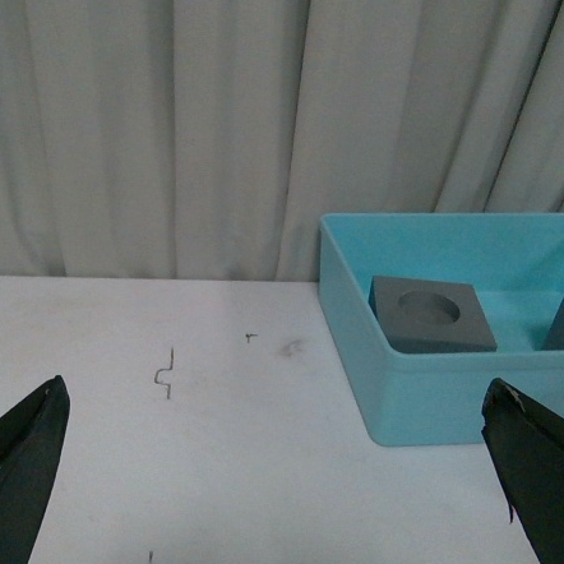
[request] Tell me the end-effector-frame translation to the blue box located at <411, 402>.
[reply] right: 5.3 inches, down: 7.9 inches, forward: 7.9 inches
